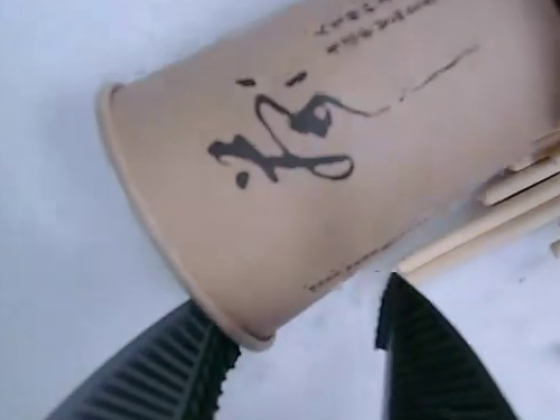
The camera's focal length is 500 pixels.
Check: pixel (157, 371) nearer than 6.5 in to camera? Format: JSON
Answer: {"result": true}
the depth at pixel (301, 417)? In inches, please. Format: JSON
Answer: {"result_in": 8}
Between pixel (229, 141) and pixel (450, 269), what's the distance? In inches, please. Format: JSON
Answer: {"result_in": 4}
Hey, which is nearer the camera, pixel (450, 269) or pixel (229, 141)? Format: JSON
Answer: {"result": "pixel (229, 141)"}
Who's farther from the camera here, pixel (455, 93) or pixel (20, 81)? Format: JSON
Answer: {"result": "pixel (20, 81)"}
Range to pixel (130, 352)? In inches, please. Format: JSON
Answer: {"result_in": 4}
